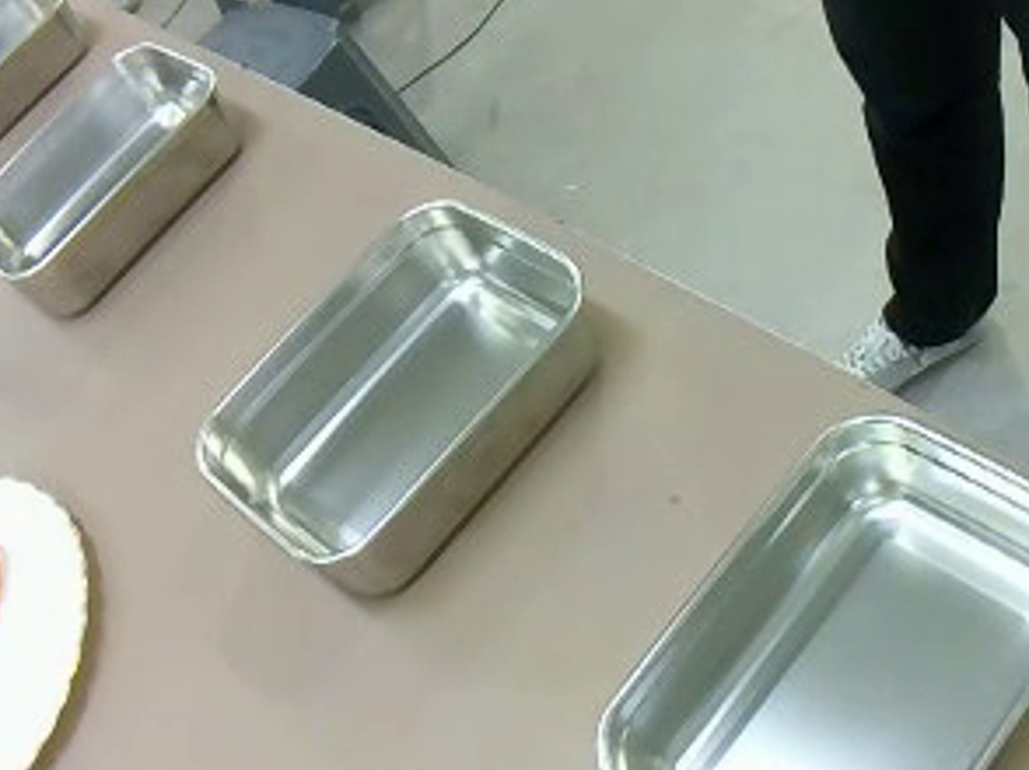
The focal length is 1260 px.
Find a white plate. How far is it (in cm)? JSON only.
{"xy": [22, 680], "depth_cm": 58.3}
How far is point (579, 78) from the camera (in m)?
2.13
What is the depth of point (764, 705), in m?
0.51
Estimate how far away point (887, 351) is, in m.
1.61
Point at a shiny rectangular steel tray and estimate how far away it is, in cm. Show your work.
Position in the image: (831, 694)
Edge pixels: (723, 563), (988, 758)
Apparent size = sqrt((988 - 723)**2 + (758 - 563)**2) = 329 px
Actual size ~ 13.0 cm
Depth = focal length * actual size / apparent size = 1260 * 13.0 / 329 = 49.8 cm
